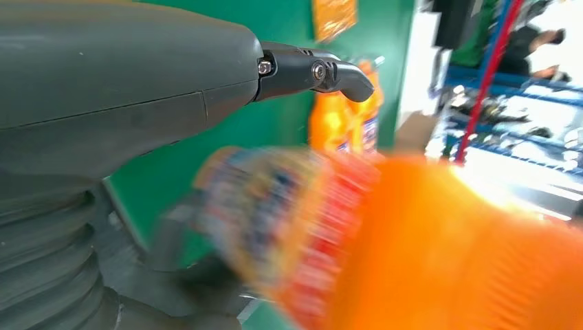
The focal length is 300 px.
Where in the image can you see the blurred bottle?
(412, 254)

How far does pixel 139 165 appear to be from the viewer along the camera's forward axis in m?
0.284

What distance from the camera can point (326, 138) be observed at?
47.8cm
